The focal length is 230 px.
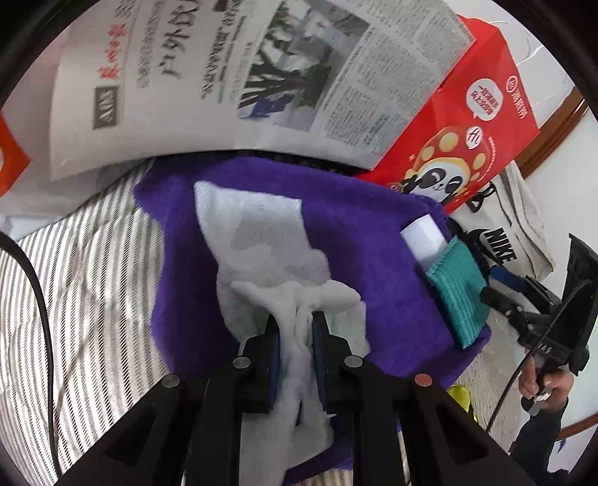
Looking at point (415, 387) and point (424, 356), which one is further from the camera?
point (424, 356)

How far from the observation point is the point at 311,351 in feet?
0.336

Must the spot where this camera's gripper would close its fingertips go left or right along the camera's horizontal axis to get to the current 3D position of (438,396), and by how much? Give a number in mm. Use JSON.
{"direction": "right", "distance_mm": 48}

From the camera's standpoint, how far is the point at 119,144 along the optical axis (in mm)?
70

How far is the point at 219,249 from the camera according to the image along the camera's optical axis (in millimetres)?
130

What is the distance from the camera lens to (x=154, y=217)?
128 mm

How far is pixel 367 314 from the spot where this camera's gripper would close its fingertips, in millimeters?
80

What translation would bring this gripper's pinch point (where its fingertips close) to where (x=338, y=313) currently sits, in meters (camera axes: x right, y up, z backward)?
(0.027, 0.002, -0.006)

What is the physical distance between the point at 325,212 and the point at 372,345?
0.413 feet

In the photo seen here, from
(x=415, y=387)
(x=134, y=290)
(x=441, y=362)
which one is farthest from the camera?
(x=441, y=362)

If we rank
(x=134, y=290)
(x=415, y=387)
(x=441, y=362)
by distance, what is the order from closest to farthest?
(x=415, y=387), (x=134, y=290), (x=441, y=362)

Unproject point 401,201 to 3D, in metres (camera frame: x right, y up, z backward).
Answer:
(0.127, 0.069, -0.246)

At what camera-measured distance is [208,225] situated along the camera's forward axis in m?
0.132

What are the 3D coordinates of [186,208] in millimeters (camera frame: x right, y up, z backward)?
(-65, 30, -125)

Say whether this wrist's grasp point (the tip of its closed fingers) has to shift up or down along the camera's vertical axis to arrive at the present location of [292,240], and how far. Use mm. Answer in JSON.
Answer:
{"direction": "up", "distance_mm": 49}

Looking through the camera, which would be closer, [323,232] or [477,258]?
[323,232]

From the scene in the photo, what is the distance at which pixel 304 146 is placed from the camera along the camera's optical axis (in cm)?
17.0

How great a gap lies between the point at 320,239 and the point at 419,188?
167 mm

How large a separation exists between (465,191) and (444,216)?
75mm

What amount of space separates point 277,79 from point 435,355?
282 millimetres

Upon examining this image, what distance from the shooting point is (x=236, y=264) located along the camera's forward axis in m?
0.126

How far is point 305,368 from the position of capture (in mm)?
97

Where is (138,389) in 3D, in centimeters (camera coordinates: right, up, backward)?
(-9.1, -7.5, -9.4)

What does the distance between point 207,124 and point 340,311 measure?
5.58 inches

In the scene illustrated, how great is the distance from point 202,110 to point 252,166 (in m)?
0.061

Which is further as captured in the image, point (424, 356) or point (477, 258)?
point (477, 258)

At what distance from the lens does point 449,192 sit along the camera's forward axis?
0.277 m
